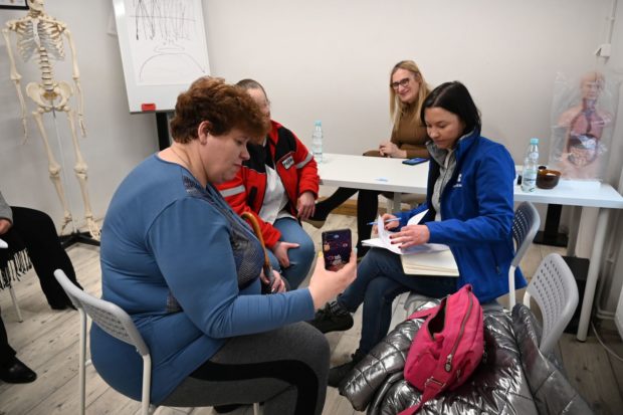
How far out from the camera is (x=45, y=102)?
288 cm

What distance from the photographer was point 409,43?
340 centimetres

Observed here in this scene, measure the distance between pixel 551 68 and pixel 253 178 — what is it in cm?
235

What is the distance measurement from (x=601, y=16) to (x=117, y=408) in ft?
11.5

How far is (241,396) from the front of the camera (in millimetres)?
1153

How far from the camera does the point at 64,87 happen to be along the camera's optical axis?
9.64 feet

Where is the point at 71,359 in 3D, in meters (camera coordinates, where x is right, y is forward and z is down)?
(-1.10, 2.05, 0.70)

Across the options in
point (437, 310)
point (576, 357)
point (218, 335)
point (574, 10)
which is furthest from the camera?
point (574, 10)

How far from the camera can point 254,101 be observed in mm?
1131

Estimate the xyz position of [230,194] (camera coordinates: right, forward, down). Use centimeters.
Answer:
(-34, 191, -6)

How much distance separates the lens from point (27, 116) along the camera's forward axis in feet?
9.95

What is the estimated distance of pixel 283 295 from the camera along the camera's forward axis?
1.08 m

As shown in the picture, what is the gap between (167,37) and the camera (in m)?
3.63

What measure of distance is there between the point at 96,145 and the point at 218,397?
306 cm

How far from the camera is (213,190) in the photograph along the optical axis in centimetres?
123

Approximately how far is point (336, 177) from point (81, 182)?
1927 mm

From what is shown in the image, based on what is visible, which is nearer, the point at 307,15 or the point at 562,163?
the point at 562,163

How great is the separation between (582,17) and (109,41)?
11.4 feet

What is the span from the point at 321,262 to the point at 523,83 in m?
2.66

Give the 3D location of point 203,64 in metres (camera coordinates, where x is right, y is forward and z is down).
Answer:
(-0.93, 3.86, -1.23)

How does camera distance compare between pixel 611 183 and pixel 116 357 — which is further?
pixel 611 183

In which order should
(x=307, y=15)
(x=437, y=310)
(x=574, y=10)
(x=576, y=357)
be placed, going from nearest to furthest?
(x=437, y=310) → (x=576, y=357) → (x=574, y=10) → (x=307, y=15)

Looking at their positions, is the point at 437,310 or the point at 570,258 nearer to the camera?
the point at 437,310
